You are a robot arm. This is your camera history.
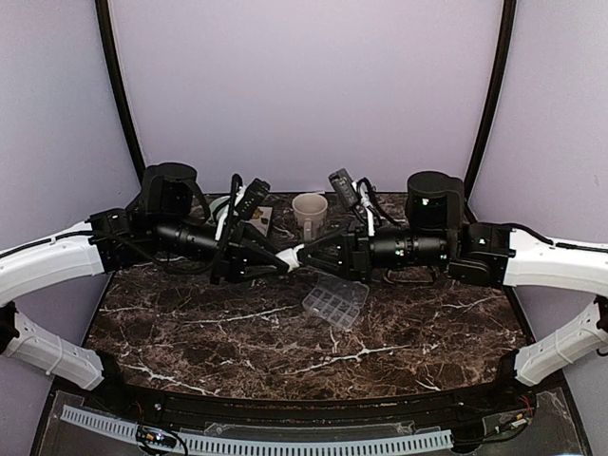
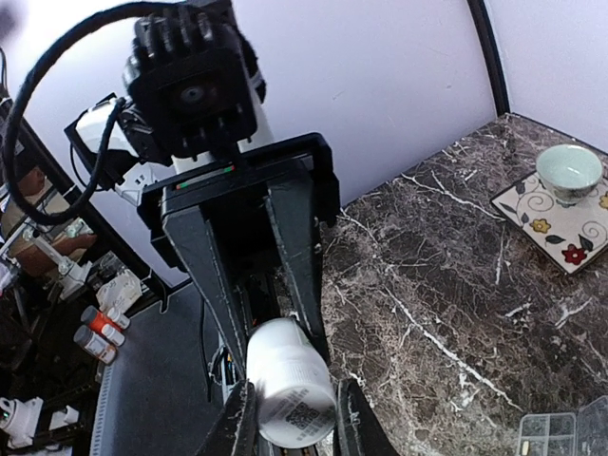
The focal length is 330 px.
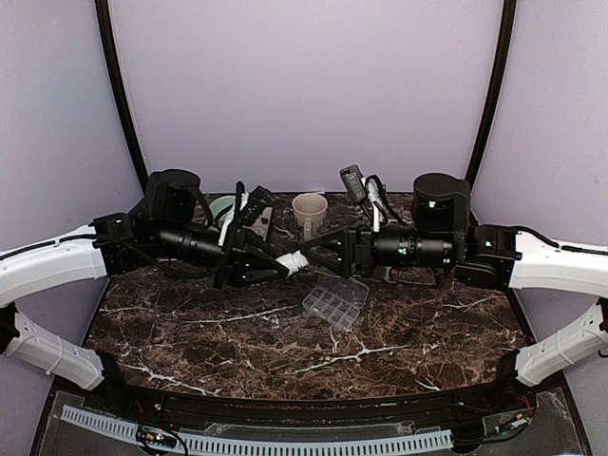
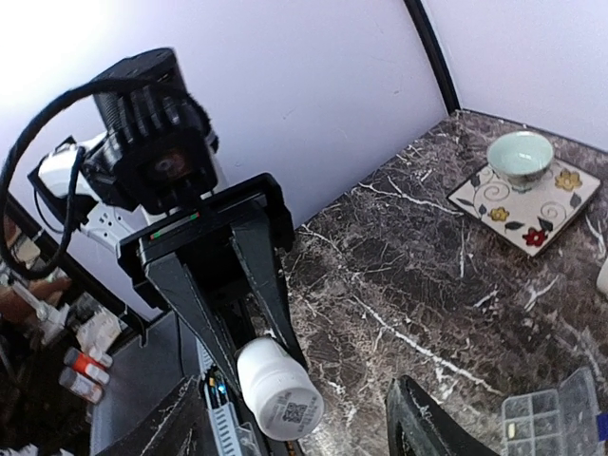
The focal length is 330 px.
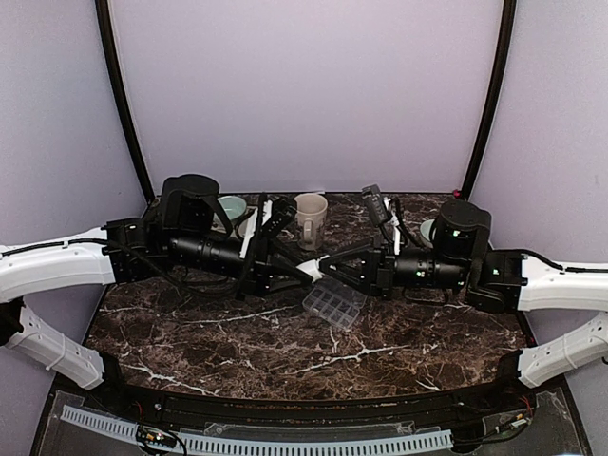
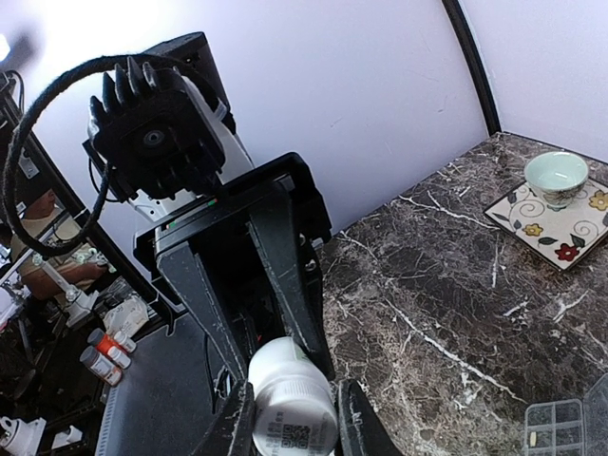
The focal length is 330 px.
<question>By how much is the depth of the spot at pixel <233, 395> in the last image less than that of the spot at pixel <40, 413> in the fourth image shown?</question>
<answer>1926 millimeters</answer>
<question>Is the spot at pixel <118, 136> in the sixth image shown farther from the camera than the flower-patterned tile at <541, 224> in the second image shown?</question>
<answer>no</answer>
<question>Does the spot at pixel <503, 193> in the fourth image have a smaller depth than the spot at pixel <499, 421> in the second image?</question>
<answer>no</answer>
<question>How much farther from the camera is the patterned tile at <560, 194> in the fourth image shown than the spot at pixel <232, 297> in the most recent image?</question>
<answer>232 millimeters</answer>
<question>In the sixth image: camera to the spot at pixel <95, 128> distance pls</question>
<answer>83 millimeters</answer>
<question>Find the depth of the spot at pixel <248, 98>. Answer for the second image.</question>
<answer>100 millimeters</answer>
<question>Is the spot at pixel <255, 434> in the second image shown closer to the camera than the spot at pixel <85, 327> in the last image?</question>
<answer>yes</answer>
